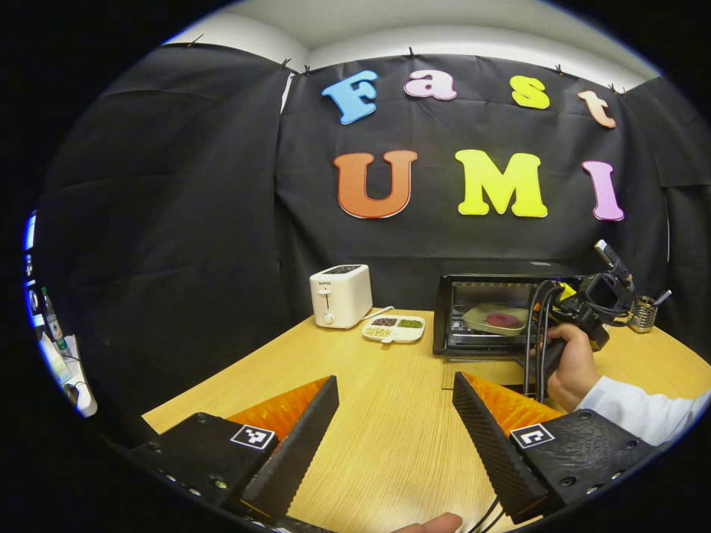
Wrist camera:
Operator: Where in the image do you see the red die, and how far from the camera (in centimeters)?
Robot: No red die in view, so I can't say.
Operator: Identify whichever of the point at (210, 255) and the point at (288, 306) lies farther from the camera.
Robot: The point at (288, 306).
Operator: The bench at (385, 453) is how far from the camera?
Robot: Roughly 20.7 cm.
